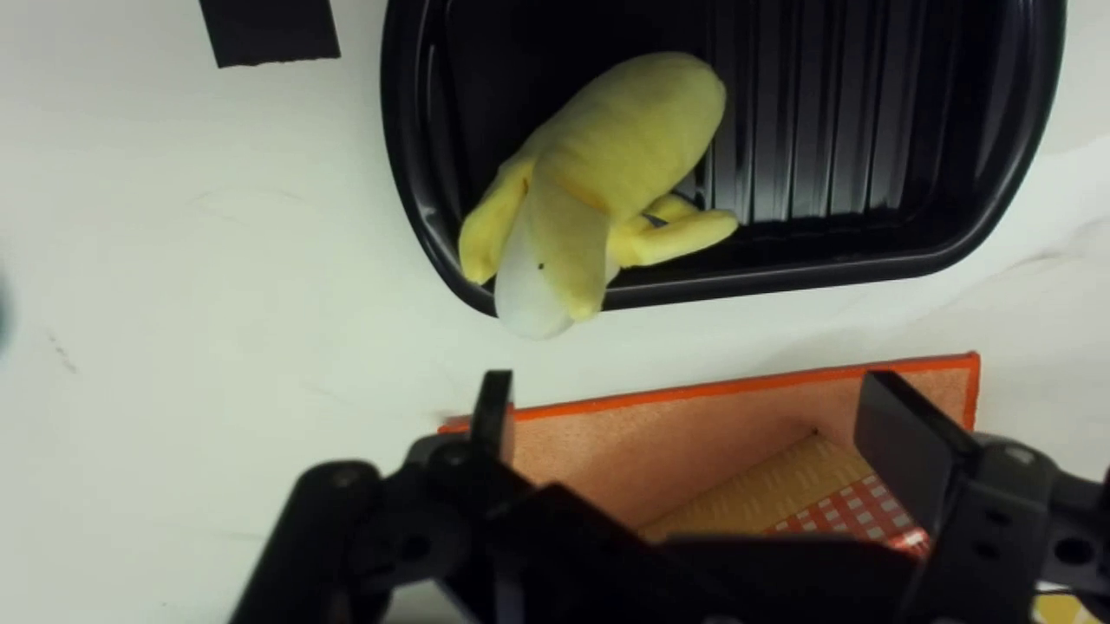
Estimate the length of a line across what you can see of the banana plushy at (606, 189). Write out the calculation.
Physical span ≈ 11.4 cm
Endpoints: (463, 275), (720, 123)
Apparent span = √((720 − 463)² + (275 − 123)²) = 299 px
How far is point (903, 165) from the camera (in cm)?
27.9
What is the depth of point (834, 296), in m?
0.308
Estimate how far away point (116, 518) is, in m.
0.348
